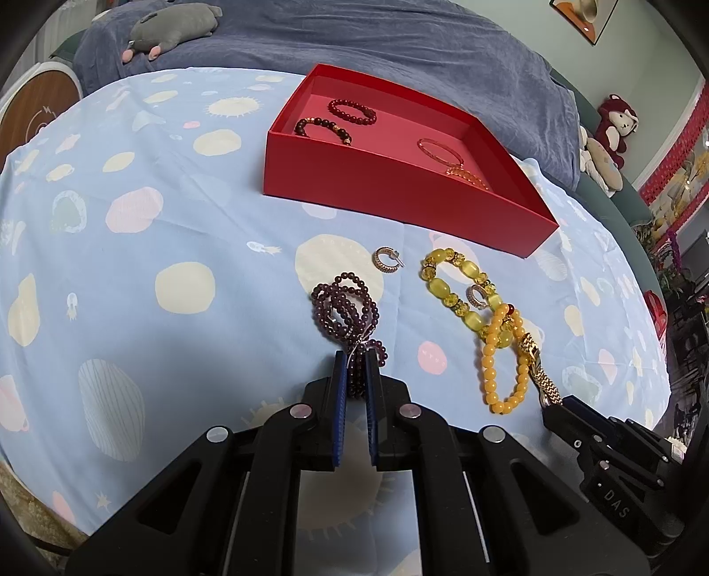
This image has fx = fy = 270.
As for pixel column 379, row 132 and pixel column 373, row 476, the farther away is pixel column 379, row 132.
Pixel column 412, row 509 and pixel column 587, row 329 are 0.254 m apart.
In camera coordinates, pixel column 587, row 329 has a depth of 0.209 m.
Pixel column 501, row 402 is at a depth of 0.136 m.
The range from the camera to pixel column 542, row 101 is 0.905 m.
